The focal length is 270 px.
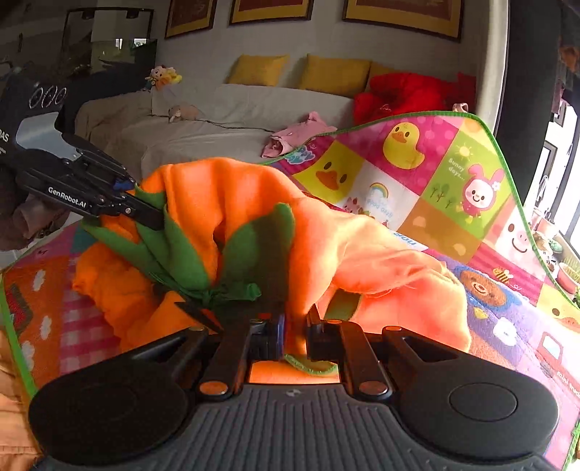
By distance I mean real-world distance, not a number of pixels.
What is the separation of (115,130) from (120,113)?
1.848ft

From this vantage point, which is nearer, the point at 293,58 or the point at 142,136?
the point at 142,136

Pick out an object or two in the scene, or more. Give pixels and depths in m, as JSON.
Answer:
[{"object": "red blanket", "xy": [409, 94], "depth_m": 0.930}, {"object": "grey sofa", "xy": [232, 108], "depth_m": 1.559}, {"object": "play mat", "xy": [453, 173], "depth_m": 0.542}, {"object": "small pink garment", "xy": [297, 135], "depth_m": 1.071}]

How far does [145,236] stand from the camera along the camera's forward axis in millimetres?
209

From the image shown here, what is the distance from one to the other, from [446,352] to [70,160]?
287mm

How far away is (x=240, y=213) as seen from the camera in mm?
187

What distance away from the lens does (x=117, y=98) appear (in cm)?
172.1

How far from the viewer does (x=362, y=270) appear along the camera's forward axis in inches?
5.10

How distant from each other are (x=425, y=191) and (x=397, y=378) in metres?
0.623

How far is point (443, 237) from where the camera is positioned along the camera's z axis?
586 mm

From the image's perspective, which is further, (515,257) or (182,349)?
(515,257)

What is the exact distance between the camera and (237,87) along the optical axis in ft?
5.053

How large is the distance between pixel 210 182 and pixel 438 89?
3.718 ft

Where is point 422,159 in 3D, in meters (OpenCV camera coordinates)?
(0.310, -0.205, 0.574)

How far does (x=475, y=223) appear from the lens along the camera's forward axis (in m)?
0.546

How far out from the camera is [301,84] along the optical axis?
139.5 centimetres

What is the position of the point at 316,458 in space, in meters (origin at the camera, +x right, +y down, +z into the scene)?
(0.004, 0.036, 0.035)

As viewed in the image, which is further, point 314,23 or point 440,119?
point 314,23
